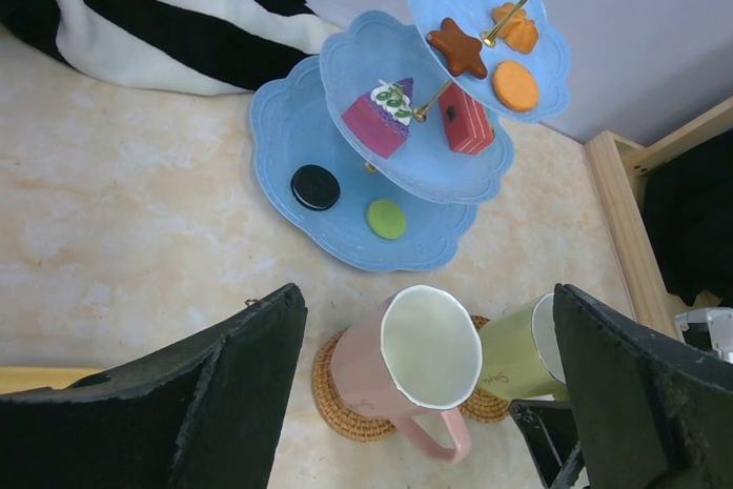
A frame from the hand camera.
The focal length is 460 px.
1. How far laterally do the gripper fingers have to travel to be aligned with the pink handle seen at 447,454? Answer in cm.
1.3 to the right
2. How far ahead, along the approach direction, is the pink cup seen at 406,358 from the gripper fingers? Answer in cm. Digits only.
7.9
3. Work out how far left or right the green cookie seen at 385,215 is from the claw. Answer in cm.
4.4 to the left
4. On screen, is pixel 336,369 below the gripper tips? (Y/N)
Y
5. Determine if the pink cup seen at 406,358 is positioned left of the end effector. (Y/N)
Y
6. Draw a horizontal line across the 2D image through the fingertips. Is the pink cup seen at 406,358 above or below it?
below
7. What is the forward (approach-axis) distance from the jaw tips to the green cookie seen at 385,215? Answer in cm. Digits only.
24.0
